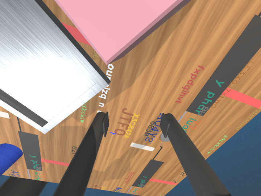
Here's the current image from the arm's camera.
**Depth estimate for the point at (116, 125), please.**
12.1 cm

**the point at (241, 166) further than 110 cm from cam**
yes

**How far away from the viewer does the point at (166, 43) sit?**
8.1 cm

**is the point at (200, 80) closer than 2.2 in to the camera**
no

